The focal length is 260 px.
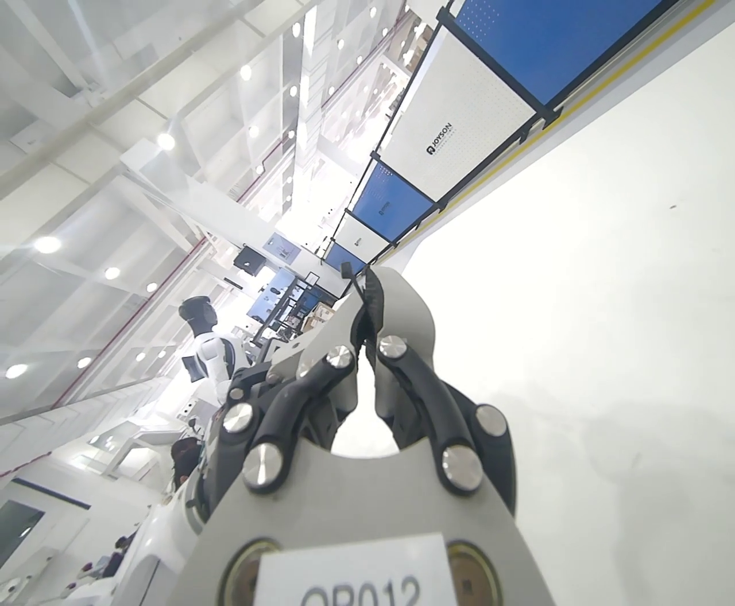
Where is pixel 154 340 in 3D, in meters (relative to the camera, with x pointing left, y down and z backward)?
(4.274, 1.024, -4.735)

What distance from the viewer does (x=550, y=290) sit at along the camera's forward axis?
0.24 metres

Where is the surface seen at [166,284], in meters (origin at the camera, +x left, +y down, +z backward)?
(3.683, -0.007, -4.302)

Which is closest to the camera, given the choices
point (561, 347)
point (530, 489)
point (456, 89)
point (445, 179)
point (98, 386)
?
point (530, 489)

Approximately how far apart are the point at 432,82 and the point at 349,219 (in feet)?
6.23

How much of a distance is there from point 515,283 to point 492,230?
0.14 metres

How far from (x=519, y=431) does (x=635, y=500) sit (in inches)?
2.82

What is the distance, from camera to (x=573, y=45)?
1.24 meters

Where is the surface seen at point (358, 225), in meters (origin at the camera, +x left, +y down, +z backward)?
(0.352, -0.775, -3.342)

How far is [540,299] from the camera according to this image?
0.811ft

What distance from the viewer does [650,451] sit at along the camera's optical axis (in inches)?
5.10

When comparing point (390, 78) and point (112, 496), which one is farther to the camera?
point (390, 78)

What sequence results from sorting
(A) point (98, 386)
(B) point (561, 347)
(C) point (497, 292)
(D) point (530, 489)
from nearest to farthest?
(D) point (530, 489) < (B) point (561, 347) < (C) point (497, 292) < (A) point (98, 386)

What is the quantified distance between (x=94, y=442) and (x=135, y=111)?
486.6 centimetres

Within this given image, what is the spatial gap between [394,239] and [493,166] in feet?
5.02

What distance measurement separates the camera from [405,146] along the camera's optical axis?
2.11 metres

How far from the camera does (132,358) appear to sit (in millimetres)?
4505

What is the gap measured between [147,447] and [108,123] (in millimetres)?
4439

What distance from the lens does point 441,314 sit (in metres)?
0.40

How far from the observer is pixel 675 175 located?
0.656 feet

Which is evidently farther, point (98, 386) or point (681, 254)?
point (98, 386)

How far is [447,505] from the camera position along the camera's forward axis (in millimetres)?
53

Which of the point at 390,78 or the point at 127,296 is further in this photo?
the point at 390,78
